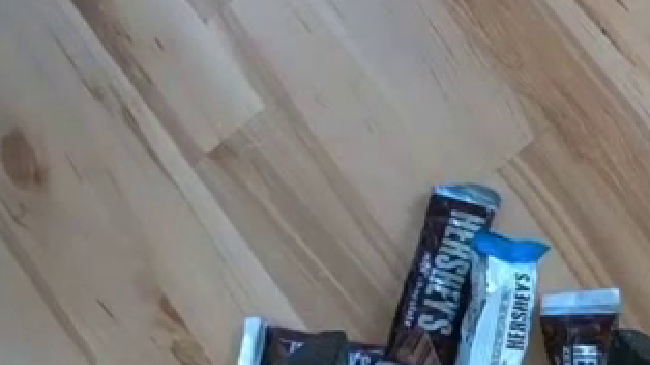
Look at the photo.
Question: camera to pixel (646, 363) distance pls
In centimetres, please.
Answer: ~8.3 centimetres

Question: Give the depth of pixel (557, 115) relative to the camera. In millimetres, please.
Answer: ~276 millimetres

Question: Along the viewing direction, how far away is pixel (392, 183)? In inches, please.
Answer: ~11.5 inches

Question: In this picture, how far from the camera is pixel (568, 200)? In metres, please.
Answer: ~0.269 metres

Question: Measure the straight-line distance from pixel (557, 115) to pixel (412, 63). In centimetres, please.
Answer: ~6.7 centimetres

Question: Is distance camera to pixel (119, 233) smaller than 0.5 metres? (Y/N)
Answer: Y

